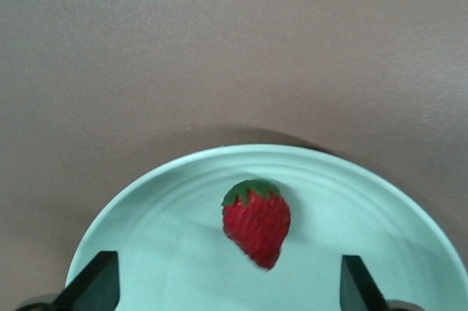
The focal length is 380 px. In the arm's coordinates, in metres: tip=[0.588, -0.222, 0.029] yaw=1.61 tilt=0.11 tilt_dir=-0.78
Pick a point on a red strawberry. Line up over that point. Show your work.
Red strawberry: at (256, 214)
Going straight down, the gripper lands at: (238, 244)
Gap right in the image: about 0.011 m
Gap up in the image: about 0.025 m
Image right, in the arm's axes = (cos(yaw), sin(yaw)) = (cos(1.61), sin(1.61)) = (-0.039, 0.999)
Image up, in the arm's axes = (-sin(yaw), cos(yaw)) = (-0.999, -0.039)
Move = gap right * image right + gap up * image up = 0.011 * (-0.039, 0.999) + 0.025 * (-0.999, -0.039) = (-0.025, 0.010) m
New position = tip + move = (0.588, -0.222) + (-0.025, 0.010) = (0.563, -0.212) m
Distance to move = sqrt((-0.025)^2 + 0.010^2) = 0.027 m
Lined up before moving (within 0.02 m)? 0.027 >= 0.02, so no
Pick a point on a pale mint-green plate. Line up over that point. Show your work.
Pale mint-green plate: at (188, 282)
Going straight down, the gripper lands at: (238, 244)
Gap right in the image: about -0.028 m
Gap up in the image: about -0.023 m
Image right, in the arm's axes = (cos(yaw), sin(yaw)) = (cos(1.61), sin(1.61)) = (-0.039, 0.999)
Image up, in the arm's axes = (-sin(yaw), cos(yaw)) = (-0.999, -0.039)
Move = gap right * image right + gap up * image up = -0.028 * (-0.039, 0.999) + (-0.023) * (-0.999, -0.039) = (0.024, -0.027) m
New position = tip + move = (0.588, -0.222) + (0.024, -0.027) = (0.612, -0.249) m
Distance to move = sqrt(0.024^2 + (-0.027)^2) = 0.036 m
Lined up before moving (within 0.02 m)? 0.036 >= 0.02, so no
